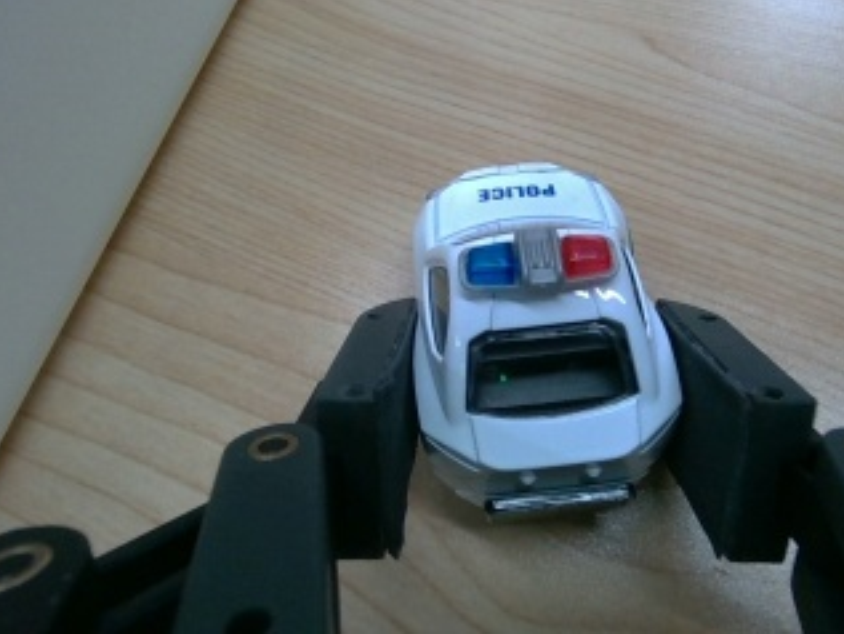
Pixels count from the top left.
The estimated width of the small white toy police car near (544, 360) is 0.03 m.
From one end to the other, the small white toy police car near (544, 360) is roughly 0.05 m.
